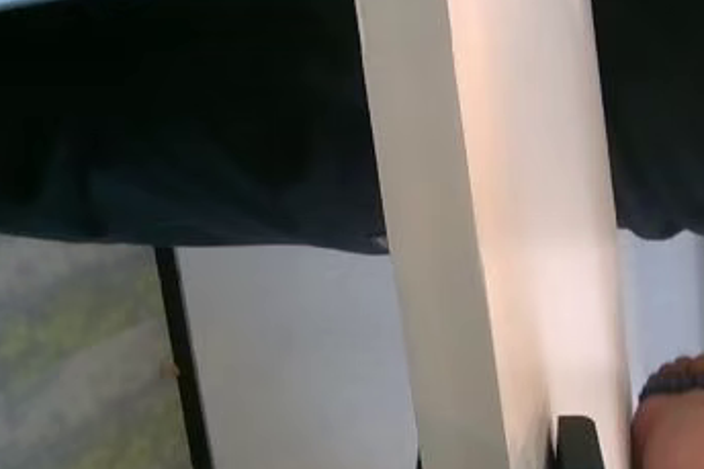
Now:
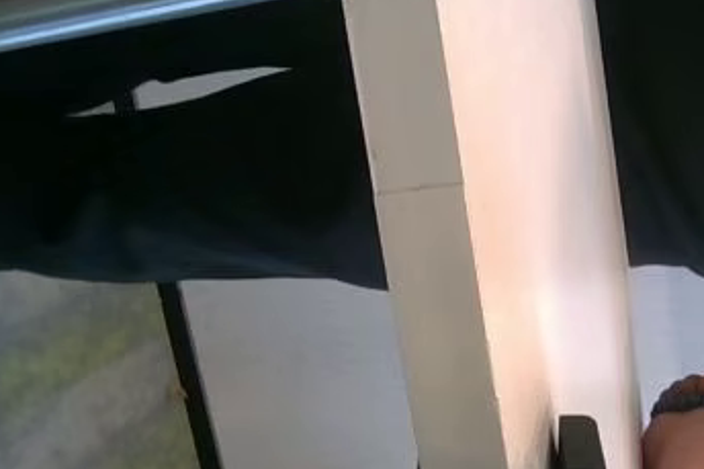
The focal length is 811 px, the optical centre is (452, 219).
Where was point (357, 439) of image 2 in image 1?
[338, 422]
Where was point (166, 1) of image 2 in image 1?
moved
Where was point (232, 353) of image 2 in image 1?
[224, 334]
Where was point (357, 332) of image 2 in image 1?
[344, 321]
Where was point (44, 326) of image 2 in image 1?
[51, 297]
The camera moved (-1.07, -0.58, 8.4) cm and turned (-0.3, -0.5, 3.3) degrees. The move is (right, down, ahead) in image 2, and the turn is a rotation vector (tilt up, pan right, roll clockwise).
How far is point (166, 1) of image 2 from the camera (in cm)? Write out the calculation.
Same point in image 1: it moved, so can't triangulate
Depth ≈ 33.9 cm
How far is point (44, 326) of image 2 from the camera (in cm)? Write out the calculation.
Same point in image 1: (51, 297)
Lens distortion: small
With the camera's turn undone = (51, 297) rotated by (0.3, 0.5, -3.3) degrees = (65, 315)
Disparity in x = 65 - 44 = 21 px
Pixels from centre = 65 - 452 = -387 px
Depth = (focal length * move right - pixels from centre * move ahead) / disparity = (811 * (-1.07) - (-387) * 8.4) / 21 = (-867.77 - (-3250.8)) / 21 = 2383.03 / 21 = 113.5 cm
